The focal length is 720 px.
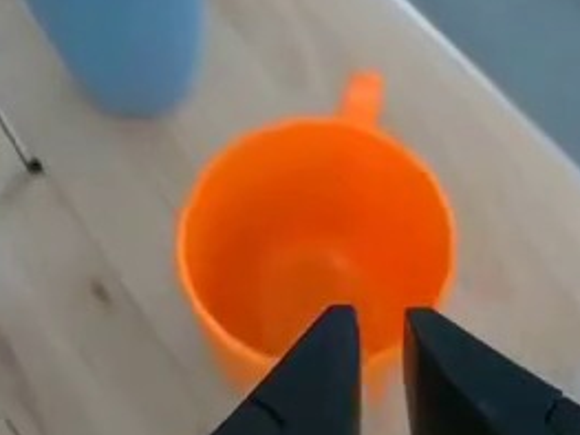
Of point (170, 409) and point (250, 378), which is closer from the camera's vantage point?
point (250, 378)

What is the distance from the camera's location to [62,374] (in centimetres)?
44.3

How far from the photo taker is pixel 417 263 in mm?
246

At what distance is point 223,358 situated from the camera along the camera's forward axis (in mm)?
224

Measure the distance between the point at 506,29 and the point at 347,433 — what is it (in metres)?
1.75

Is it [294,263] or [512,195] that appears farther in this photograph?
[512,195]

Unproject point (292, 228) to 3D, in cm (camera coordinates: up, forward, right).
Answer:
(-0.4, 28.2, 0.1)

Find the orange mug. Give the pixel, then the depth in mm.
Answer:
[314, 250], 294 mm

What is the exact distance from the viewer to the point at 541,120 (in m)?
1.55

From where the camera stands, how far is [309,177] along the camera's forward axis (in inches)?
10.18

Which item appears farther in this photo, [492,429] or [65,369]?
[65,369]

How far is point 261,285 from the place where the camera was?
11.50 inches

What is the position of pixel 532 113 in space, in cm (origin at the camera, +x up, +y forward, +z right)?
(22.9, 155.8, 53.6)

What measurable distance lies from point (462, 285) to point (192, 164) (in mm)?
134

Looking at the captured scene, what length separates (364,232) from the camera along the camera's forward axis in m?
0.28

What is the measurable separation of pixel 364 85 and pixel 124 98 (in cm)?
12.3

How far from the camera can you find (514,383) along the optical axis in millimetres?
79

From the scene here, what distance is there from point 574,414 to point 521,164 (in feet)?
0.92
